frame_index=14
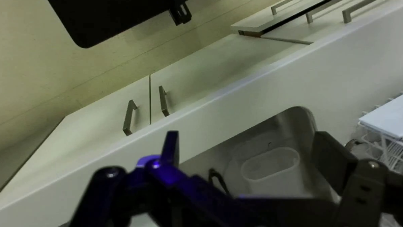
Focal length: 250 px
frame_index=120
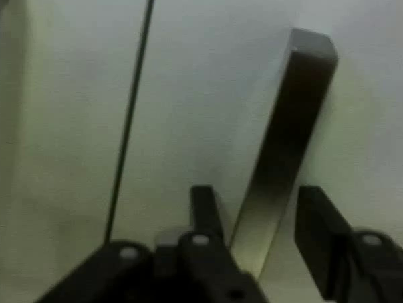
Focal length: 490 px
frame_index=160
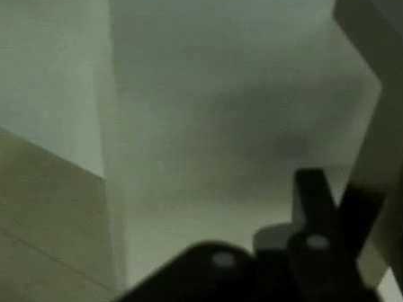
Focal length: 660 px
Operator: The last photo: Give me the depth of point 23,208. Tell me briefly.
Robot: I'd estimate 1.013 meters.
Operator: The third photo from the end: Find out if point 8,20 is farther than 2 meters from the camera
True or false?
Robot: False
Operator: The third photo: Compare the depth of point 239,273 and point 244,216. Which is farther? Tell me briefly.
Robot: Point 244,216, it's more distant.
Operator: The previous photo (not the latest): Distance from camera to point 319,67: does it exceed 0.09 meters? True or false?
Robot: True
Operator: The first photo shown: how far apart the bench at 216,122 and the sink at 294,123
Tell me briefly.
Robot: The distance is about 0.258 meters.
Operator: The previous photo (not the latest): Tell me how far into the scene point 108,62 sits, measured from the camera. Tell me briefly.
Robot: It's roughly 0.173 meters from the lens.
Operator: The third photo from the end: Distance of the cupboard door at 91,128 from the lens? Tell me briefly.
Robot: 0.834 meters, roughly.
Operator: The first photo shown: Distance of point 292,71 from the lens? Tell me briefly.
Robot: Around 0.539 meters.
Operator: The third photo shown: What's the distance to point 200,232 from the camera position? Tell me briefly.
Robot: The depth is 0.214 meters.
